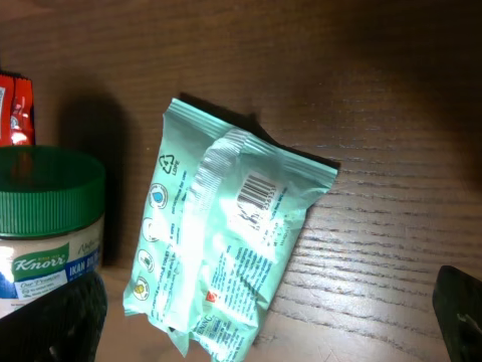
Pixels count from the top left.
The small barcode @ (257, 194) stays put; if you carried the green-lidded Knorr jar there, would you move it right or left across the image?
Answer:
right
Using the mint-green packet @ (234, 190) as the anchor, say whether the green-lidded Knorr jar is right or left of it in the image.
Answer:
left
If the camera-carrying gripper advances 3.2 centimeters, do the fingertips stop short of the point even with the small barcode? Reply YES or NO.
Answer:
YES
